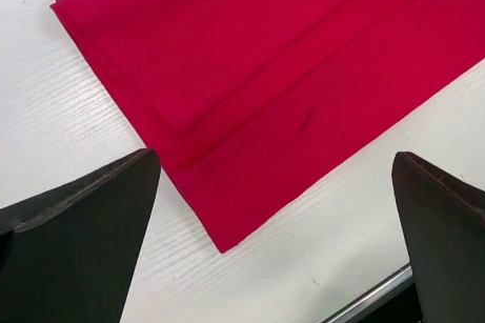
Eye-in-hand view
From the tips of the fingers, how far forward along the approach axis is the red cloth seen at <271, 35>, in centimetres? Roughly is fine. 18 cm
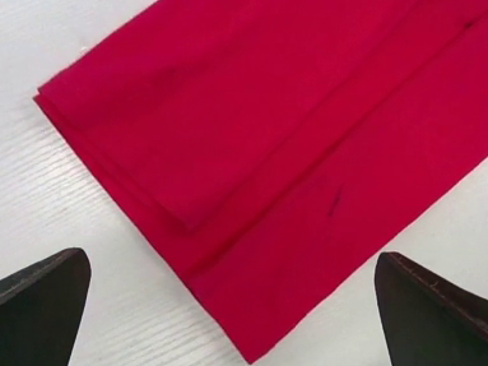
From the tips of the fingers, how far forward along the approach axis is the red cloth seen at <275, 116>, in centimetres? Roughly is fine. 18 cm
